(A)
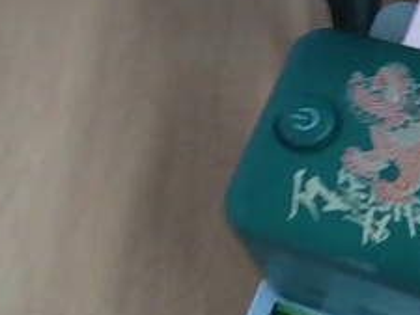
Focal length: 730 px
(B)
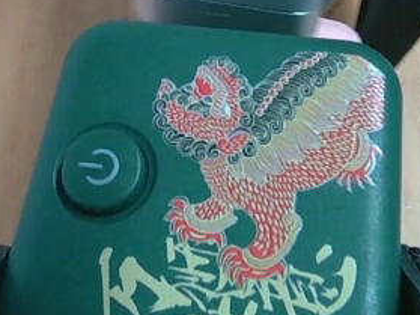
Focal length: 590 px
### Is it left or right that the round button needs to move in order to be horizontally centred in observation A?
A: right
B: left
B: left

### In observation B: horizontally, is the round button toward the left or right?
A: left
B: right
A: left

